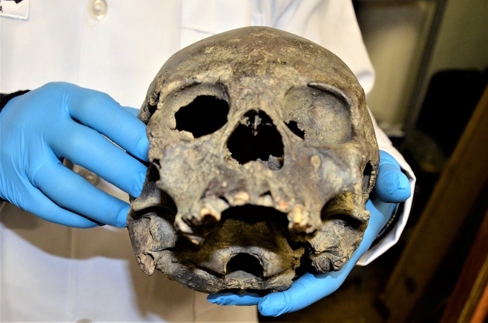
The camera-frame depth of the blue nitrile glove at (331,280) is 35.8 cm.
